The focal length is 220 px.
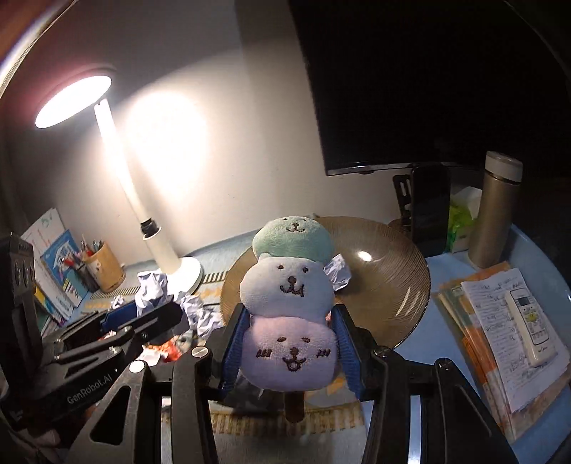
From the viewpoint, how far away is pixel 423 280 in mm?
220

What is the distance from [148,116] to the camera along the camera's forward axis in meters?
0.31

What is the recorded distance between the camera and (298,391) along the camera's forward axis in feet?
0.29

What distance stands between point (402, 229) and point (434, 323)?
222 mm

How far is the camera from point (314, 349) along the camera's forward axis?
0.302 feet

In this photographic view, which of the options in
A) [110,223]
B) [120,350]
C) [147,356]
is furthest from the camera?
[110,223]

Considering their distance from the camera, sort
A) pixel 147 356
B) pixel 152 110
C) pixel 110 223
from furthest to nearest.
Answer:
1. pixel 110 223
2. pixel 152 110
3. pixel 147 356

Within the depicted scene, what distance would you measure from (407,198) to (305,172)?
20.1 cm

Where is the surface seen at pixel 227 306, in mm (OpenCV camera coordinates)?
(-76, 67, 264)

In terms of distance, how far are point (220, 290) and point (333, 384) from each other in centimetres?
26.3

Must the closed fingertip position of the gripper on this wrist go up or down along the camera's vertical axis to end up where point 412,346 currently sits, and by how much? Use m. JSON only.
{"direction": "down", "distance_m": 0.081}

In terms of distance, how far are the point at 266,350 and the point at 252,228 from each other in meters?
0.39

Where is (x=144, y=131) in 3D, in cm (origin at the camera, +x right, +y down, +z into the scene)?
(-29.3, -24.9, 32.5)

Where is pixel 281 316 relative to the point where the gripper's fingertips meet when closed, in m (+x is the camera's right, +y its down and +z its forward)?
(-0.005, -0.005, -0.023)

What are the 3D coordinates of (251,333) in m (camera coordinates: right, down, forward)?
(-0.017, 0.038, 0.099)

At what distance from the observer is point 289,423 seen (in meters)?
0.19

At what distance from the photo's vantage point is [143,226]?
0.38 meters

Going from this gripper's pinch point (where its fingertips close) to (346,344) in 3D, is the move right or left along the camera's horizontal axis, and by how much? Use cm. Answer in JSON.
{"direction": "right", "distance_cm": 2.4}

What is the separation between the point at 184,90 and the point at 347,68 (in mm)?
290

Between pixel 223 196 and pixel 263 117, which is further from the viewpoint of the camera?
pixel 223 196

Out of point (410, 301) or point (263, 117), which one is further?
point (263, 117)

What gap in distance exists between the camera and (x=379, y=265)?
32.0 centimetres

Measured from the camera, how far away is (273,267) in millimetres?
118

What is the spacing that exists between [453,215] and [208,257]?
523 mm

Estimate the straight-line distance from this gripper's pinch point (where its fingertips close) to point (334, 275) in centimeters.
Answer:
19.2

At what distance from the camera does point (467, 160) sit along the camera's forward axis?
0.24 meters

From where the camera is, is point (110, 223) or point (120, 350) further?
point (110, 223)
